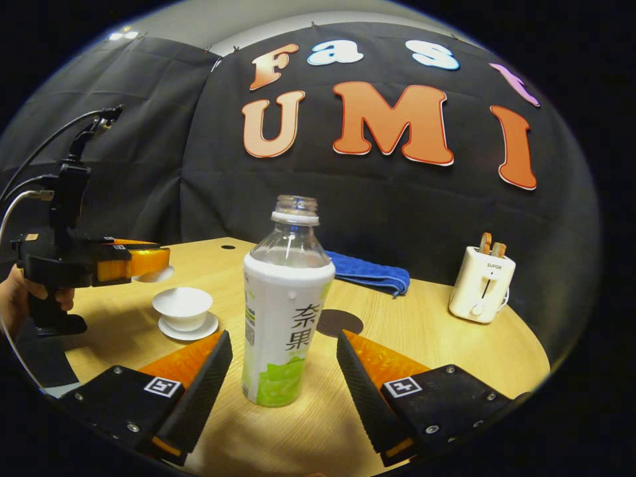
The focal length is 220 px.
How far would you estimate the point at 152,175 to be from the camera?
69.9 cm

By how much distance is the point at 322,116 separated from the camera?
587mm

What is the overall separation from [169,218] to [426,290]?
106.6 centimetres

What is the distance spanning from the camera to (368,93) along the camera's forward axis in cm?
50.7

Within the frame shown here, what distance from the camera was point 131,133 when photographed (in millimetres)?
577

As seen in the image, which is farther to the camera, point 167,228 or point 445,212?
point 167,228

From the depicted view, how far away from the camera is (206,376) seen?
0.075 meters

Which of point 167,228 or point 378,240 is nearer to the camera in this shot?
point 378,240

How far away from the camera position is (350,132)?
56.5 cm

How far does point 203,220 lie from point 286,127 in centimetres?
57.5

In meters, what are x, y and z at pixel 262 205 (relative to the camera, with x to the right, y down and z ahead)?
(-0.200, -0.136, 0.740)

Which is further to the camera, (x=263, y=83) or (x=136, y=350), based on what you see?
(x=263, y=83)

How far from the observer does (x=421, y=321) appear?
1.215 feet

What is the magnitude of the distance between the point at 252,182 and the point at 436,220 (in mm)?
636

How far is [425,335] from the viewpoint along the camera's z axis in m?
0.322

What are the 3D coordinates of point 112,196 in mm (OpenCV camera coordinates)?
(-930, -239, 617)

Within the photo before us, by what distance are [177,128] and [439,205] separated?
114.9 cm
